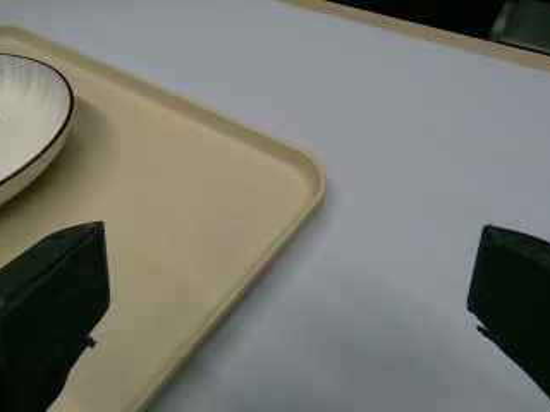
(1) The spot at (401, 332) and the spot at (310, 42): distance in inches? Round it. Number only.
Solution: 12
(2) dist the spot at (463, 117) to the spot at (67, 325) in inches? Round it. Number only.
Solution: 12
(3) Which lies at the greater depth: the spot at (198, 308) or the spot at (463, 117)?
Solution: spot at (463, 117)
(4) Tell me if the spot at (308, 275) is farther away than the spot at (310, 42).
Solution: no
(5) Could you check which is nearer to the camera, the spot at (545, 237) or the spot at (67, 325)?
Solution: spot at (67, 325)
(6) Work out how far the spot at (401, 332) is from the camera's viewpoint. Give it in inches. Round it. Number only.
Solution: 7
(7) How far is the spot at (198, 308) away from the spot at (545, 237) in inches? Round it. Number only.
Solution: 8
